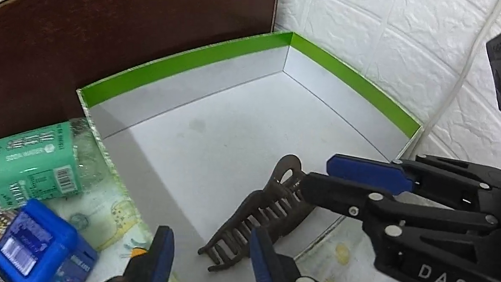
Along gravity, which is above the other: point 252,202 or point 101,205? Point 252,202
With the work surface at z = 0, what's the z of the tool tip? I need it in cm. 6.5cm
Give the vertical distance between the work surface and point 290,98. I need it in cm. 0.0cm
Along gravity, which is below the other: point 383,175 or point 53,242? Point 53,242
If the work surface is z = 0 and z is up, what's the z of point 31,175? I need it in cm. 5.3cm
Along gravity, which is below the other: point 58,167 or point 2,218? Point 2,218
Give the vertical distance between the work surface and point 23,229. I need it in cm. 5.3cm
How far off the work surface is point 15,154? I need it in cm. 6.6cm
